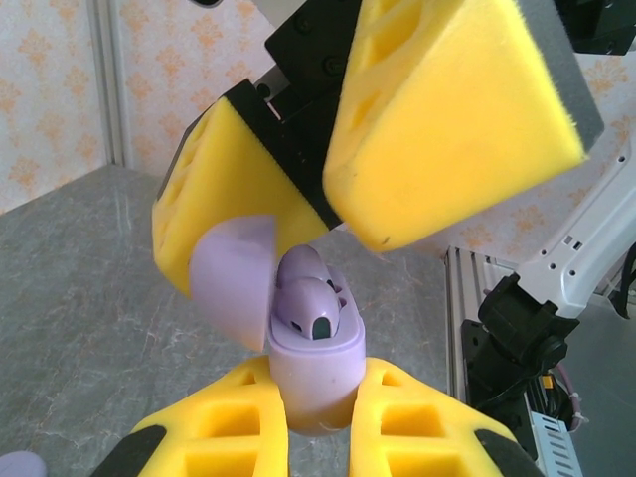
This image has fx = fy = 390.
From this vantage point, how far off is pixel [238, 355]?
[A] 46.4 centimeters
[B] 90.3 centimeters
A

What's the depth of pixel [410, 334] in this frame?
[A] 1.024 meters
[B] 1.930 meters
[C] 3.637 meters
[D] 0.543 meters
D

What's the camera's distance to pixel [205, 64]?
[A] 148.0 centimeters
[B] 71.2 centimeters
B

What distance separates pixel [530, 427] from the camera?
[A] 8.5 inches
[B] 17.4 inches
B

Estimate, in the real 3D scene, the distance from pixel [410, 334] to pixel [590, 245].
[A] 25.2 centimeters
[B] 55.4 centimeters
A

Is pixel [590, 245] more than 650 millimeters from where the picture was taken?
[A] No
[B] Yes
A

